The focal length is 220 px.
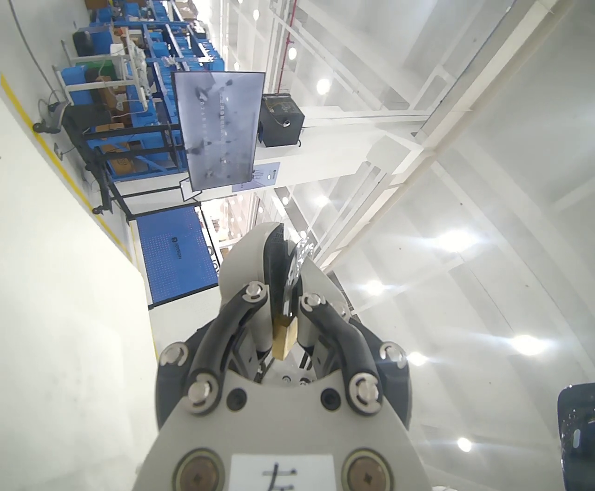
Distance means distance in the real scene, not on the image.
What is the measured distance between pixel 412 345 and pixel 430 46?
16.635 ft

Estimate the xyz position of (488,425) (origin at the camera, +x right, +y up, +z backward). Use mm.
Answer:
(3348, -3012, -3333)

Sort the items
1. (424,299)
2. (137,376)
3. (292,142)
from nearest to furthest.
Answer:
(137,376), (292,142), (424,299)

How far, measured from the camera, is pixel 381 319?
5.128 meters

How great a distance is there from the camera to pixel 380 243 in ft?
15.826

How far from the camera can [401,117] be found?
2.862 metres

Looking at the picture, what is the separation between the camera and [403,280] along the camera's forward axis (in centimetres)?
442.5

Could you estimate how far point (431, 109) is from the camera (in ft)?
9.191

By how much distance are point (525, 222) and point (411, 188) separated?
5.522 feet

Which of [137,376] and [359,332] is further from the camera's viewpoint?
[137,376]

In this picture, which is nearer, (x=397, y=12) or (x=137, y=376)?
(x=137, y=376)

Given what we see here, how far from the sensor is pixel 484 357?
3.262m

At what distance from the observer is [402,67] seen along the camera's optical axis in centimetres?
313.0

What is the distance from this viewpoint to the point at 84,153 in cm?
181.1

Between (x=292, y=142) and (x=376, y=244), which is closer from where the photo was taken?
(x=292, y=142)

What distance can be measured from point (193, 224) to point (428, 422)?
591.9 cm

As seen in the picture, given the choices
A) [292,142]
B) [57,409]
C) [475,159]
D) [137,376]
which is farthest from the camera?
[475,159]

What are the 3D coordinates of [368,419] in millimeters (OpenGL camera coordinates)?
(24, -53, -65)

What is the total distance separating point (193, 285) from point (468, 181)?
12.385ft

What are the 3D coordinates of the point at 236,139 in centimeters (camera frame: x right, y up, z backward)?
(-46.0, 92.7, -192.8)

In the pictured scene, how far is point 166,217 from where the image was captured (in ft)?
8.512

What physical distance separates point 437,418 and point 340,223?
438.0 cm

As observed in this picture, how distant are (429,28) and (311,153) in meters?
2.324
